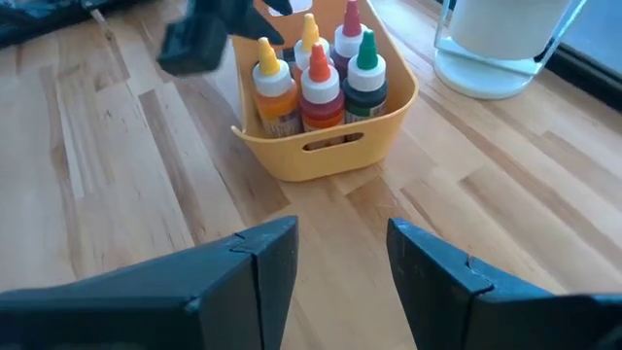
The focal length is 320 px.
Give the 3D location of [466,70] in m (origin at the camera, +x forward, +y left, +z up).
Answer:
(0.341, -0.162, 0.116)

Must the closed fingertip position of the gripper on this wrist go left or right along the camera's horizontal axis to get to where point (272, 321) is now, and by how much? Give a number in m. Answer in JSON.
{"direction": "left", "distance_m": 0.020}

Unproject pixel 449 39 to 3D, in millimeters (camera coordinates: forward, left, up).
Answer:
(350, -148, 154)

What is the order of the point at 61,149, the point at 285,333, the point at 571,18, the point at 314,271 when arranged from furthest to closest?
the point at 61,149, the point at 571,18, the point at 314,271, the point at 285,333

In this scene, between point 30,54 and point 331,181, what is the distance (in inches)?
18.74

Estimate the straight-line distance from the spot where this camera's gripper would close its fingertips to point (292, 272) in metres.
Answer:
0.026

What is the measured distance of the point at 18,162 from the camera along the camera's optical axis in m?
0.334

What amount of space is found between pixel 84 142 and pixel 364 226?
31.5 cm

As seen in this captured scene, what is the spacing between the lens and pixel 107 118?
0.361 m

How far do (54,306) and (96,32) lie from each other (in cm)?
56.4

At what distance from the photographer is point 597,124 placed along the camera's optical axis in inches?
11.91

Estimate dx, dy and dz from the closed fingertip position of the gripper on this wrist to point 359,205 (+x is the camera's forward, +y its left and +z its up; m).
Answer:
(0.168, -0.027, -0.006)

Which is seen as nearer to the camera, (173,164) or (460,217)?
(460,217)

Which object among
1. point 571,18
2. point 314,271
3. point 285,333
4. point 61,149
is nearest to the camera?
point 285,333

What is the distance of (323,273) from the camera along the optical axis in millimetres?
247

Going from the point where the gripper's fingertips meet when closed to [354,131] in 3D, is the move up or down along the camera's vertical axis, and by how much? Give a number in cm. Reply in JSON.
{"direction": "up", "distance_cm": 5.2}

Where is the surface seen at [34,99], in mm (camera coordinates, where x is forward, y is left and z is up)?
(389, 351, 97)

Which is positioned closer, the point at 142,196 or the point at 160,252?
the point at 160,252

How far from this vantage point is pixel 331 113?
0.234 meters

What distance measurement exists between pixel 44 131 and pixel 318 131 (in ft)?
1.114

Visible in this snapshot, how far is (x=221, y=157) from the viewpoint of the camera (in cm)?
31.7

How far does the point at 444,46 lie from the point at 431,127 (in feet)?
0.352

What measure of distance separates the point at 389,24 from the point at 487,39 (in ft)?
0.539

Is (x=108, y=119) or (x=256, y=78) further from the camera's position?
(x=108, y=119)

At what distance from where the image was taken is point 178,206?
290 mm

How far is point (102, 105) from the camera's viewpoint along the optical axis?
37.3 centimetres

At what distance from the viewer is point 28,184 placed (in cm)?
31.8
